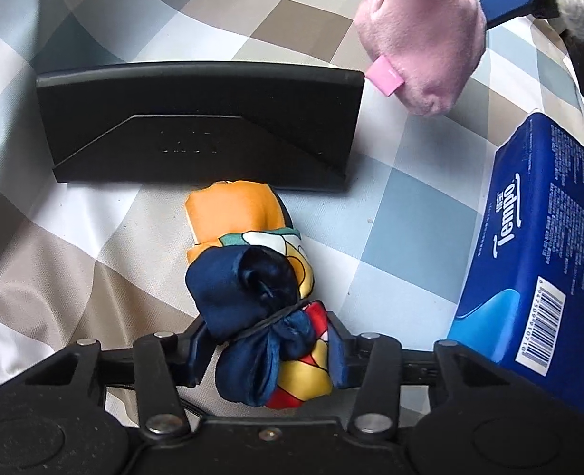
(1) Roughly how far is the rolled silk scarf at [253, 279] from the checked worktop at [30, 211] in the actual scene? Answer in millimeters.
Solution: 142mm
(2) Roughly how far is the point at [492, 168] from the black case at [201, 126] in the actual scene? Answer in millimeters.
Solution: 191mm
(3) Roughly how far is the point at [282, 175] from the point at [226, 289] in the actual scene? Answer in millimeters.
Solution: 77mm
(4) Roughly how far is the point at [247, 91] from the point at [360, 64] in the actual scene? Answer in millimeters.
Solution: 120mm
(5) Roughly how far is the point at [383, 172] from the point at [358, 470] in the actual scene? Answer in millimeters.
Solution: 177mm
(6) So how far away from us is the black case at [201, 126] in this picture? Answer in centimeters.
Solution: 16cm
